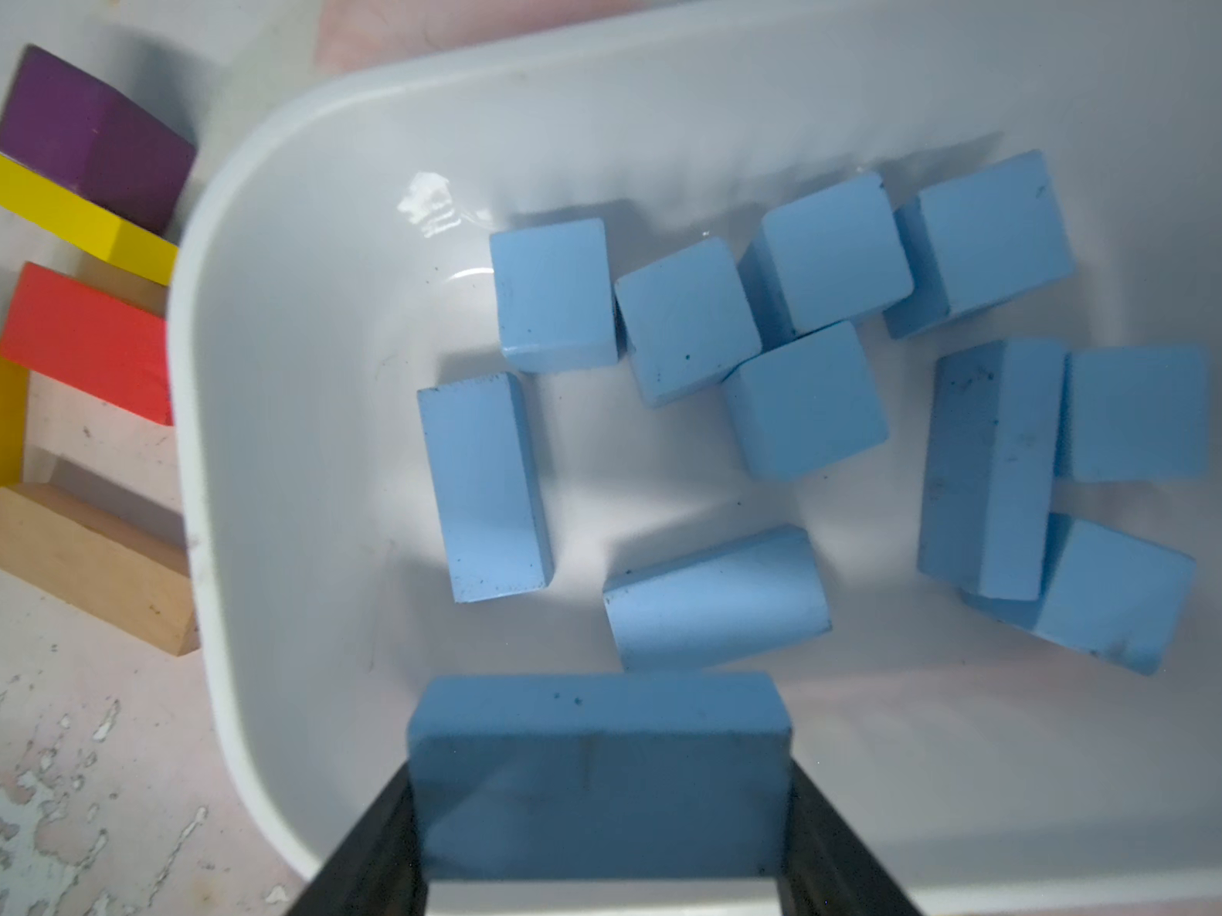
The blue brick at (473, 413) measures 2.9 centimetres across.
